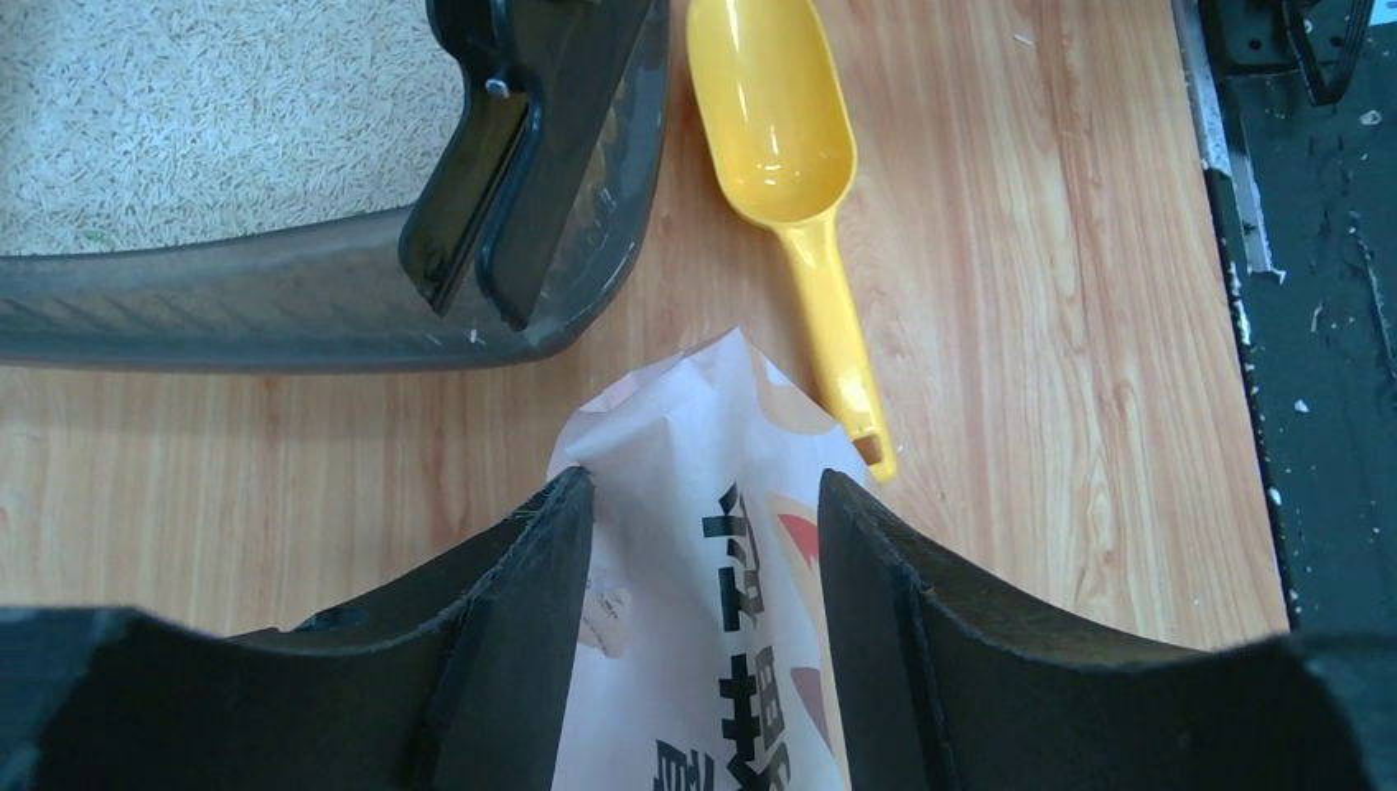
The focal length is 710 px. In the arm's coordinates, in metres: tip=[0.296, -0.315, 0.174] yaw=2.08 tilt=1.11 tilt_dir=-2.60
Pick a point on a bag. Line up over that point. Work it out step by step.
Bag: at (705, 445)
Where the gripper would land: (704, 485)
Gap right in the image ≈ 0.001 m
Gap up in the image ≈ 0.005 m
Image right, in the arm's axes = (cos(yaw), sin(yaw)) = (cos(2.08), sin(2.08)) = (-0.487, 0.873)
Image up, in the arm's axes = (-sin(yaw), cos(yaw)) = (-0.873, -0.487)
Move = gap right · image right + gap up · image up = 0.001 · (-0.487, 0.873) + 0.005 · (-0.873, -0.487) = (-0.005, -0.002) m
Goal = tip + move = (0.296, -0.315) + (-0.005, -0.002) = (0.291, -0.317) m
Length of the move = √((-0.005)² + (-0.002)²) = 0.005 m
Lined up to begin with (within 0.02 m)? 0.005 < 0.02, so yes
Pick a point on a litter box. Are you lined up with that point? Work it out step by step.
Litter box: at (289, 297)
Where the gripper would land: (704, 485)
Gap right in the image ≈ -0.142 m
Gap up in the image ≈ 0.067 m
Image right, in the arm's axes = (cos(yaw), sin(yaw)) = (cos(2.08), sin(2.08)) = (-0.487, 0.873)
Image up, in the arm's axes = (-sin(yaw), cos(yaw)) = (-0.873, -0.487)
Move = gap right · image right + gap up · image up = -0.142 · (-0.487, 0.873) + 0.067 · (-0.873, -0.487) = (0.011, -0.157) m
Goal = tip + move = (0.296, -0.315) + (0.011, -0.157) = (0.307, -0.472) m
Length of the move = √(0.011² + (-0.157)²) = 0.157 m
Lined up (within 0.02 m)? 0.157 ≥ 0.02, so no
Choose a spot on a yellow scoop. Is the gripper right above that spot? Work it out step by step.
Yellow scoop: at (768, 91)
Where the gripper would land: (704, 485)
Gap right in the image ≈ 0.019 m
Gap up in the image ≈ 0.181 m
Image right, in the arm's axes = (cos(yaw), sin(yaw)) = (cos(2.08), sin(2.08)) = (-0.487, 0.873)
Image up, in the arm's axes = (-sin(yaw), cos(yaw)) = (-0.873, -0.487)
Move = gap right · image right + gap up · image up = 0.019 · (-0.487, 0.873) + 0.181 · (-0.873, -0.487) = (-0.167, -0.072) m
Goal = tip + move = (0.296, -0.315) + (-0.167, -0.072) = (0.129, -0.387) m
Length of the move = √((-0.167)² + (-0.072)²) = 0.182 m
Lined up (within 0.02 m)? 0.182 ≥ 0.02, so no
